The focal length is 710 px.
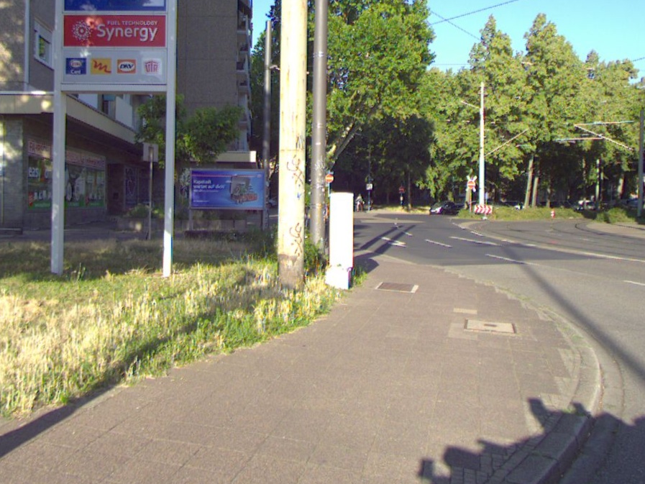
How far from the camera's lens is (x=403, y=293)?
34.1 ft

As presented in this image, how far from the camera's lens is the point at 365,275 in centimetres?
1209

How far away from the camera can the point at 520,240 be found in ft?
82.0

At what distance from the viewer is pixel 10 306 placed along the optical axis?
6.62 m

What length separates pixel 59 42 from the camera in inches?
390

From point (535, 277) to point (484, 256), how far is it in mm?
4950

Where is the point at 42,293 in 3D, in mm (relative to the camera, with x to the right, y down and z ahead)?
(-3172, 568, 7849)

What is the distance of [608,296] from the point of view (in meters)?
11.6

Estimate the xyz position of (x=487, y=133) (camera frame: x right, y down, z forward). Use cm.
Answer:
(1351, -874, 6066)

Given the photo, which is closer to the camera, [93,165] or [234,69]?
[93,165]

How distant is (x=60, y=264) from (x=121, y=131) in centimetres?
2010

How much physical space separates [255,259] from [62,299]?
16.0 feet

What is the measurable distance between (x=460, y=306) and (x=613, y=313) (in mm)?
2111

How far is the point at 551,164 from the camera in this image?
80269mm

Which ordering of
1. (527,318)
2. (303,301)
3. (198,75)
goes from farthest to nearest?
(198,75) → (527,318) → (303,301)

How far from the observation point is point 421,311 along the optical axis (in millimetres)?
8839

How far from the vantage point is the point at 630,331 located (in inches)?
340

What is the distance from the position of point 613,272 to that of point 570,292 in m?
3.53

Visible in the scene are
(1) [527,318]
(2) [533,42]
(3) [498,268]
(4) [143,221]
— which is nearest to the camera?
(1) [527,318]

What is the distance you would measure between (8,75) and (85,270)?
13600mm

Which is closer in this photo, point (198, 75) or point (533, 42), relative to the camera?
point (198, 75)

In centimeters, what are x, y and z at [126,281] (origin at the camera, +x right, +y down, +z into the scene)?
(-248, 49, 883)

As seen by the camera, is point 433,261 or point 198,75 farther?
point 198,75
